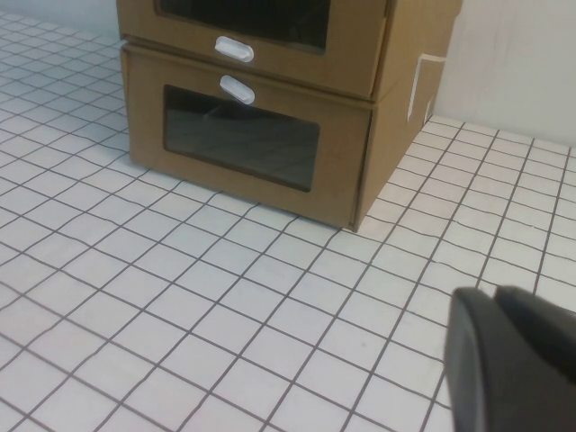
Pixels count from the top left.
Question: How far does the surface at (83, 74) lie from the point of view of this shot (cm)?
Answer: The surface at (83, 74) sits 88.0 cm from the camera.

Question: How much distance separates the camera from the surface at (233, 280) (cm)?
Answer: Relative to the camera, the surface at (233, 280) sits at a depth of 49.6 cm.

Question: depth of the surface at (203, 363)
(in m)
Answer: Along the camera's viewing axis, the surface at (203, 363) is 0.418 m out.

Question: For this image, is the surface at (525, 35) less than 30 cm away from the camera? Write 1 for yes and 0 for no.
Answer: 0

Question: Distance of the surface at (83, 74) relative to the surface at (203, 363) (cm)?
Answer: The surface at (203, 363) and the surface at (83, 74) sit about 63.3 cm from each other.

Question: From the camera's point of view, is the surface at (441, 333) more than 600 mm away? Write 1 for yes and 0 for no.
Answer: 0

